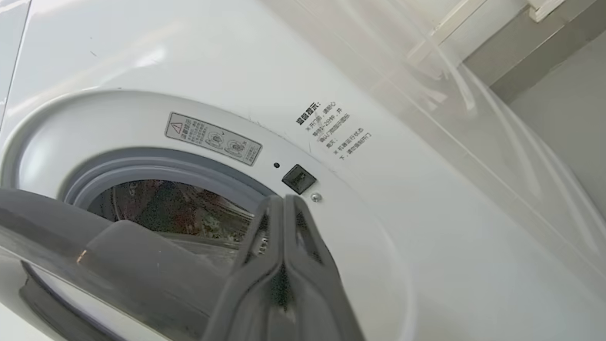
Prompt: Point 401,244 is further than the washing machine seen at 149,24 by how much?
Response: 66 millimetres.

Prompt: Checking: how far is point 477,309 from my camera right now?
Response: 330 millimetres.

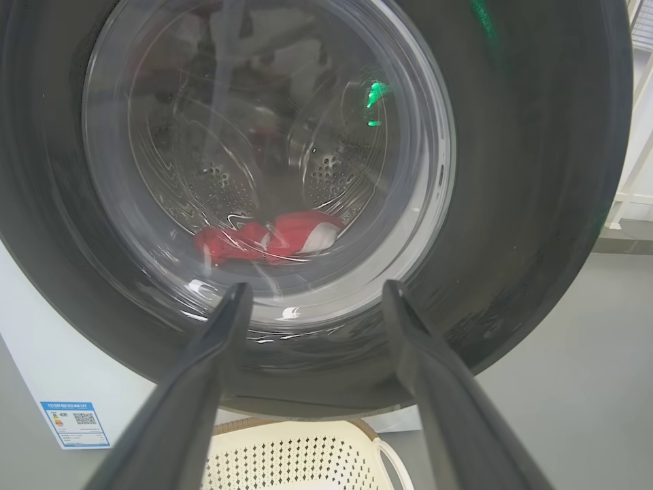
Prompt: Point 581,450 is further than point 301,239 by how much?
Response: 161 millimetres.

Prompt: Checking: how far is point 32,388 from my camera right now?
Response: 390 millimetres.

